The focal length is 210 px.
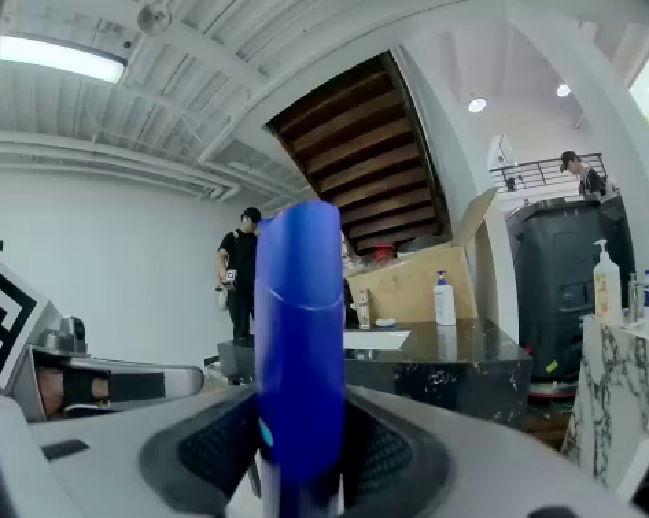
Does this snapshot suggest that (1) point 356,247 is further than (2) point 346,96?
Yes

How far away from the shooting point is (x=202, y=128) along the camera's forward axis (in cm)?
185.4

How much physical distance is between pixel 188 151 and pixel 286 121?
1265 millimetres

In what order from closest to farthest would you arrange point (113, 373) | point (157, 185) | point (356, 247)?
point (113, 373)
point (157, 185)
point (356, 247)

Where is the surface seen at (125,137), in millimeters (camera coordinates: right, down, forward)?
(-2034, -1386, 1477)

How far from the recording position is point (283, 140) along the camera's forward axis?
6.801 ft

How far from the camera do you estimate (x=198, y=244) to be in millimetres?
2474

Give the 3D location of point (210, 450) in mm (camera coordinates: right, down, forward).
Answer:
(-38, 67, 48)

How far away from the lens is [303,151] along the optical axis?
85.49 inches

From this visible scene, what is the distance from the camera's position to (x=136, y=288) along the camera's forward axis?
1.738 m

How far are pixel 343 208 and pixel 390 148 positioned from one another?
0.967m

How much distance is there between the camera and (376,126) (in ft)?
6.395

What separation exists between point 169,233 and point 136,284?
0.759 metres

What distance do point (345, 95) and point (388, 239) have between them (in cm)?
194.8

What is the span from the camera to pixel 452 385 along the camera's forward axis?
13.61 inches

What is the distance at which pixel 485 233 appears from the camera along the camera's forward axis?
941 mm

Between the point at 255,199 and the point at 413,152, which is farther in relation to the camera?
the point at 255,199

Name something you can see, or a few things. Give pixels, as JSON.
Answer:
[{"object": "blue bottle", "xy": [301, 319]}]
